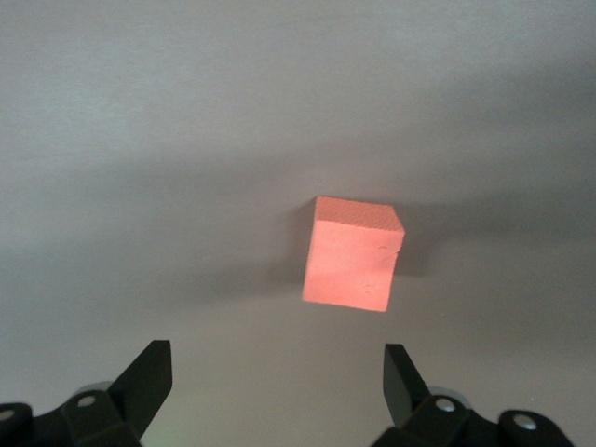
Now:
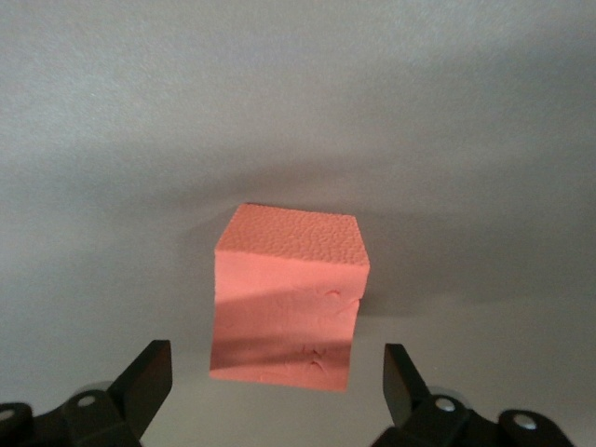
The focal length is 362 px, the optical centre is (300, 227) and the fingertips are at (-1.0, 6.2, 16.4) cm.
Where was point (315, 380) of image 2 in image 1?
[367, 303]
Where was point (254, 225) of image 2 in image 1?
[332, 208]
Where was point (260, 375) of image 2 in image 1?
[333, 298]
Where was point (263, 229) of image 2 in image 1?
[338, 210]
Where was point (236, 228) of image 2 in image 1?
[322, 209]
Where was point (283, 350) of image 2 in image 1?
[349, 283]
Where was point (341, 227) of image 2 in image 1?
[384, 212]
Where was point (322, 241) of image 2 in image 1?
[375, 218]
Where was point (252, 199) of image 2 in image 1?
[325, 193]
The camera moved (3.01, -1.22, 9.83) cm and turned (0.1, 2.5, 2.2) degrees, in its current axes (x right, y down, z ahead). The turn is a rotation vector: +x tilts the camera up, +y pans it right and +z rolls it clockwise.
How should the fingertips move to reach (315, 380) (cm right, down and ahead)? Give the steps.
Match in image 1: (367, 303)
Lens distortion: small
With the camera's turn undone = (367, 303) rotated by (-0.1, -2.5, -2.2) degrees = (354, 301)
Disparity in y = 301 - 380 = -79 px
Pixels from centre = 301 - 227 = 74 px
Depth = (focal length · move down - pixels from centre · move ahead) / disparity = (362 · (-1.22) - 74 · 9.83) / (-79) = (-441.64 - 727.42) / (-79) = -1169.06 / (-79) = 14.8 cm
Right of the camera = (x - centre x) · depth / focal length = (315 - 300) · 14.8 / 362 = 0.6 cm
Down from the camera = (y - centre y) · depth / focal length = (380 - 227) · 14.8 / 362 = 6.3 cm
Offset = (right, down, depth) - fingertips = (0.6, 6.3, 14.8) - (-1.0, 6.2, 16.4) = (1.6, 0.1, -1.6) cm
Would the fingertips close on that exact spot? yes
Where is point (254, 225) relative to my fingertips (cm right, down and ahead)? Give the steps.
Match in image 1: (332, 208)
Lens distortion: small
With the camera's turn undone = (332, 208) rotated by (-0.1, -2.5, -2.2) degrees = (315, 208)
Disparity in x = 315 - 254 = 61 px
Pixels from centre = 315 - 300 = 15 px
Depth = (focal length · move right - pixels from centre · move ahead) / disparity = (362 · 3.01 - 15 · 9.83) / 61 = (1089.62 - 147.45) / 61 = 942.17 / 61 = 15.4 cm
Right of the camera = (x - centre x) · depth / focal length = (254 - 300) · 15.4 / 362 = -2.0 cm
Down from the camera = (y - centre y) · depth / focal length = (225 - 227) · 15.4 / 362 = -0.1 cm
Offset = (right, down, depth) - fingertips = (-2.0, -0.1, 15.4) - (-1.0, 6.2, 16.4) = (-1.0, -6.3, -1.0) cm
Would the fingertips close on that exact spot? no
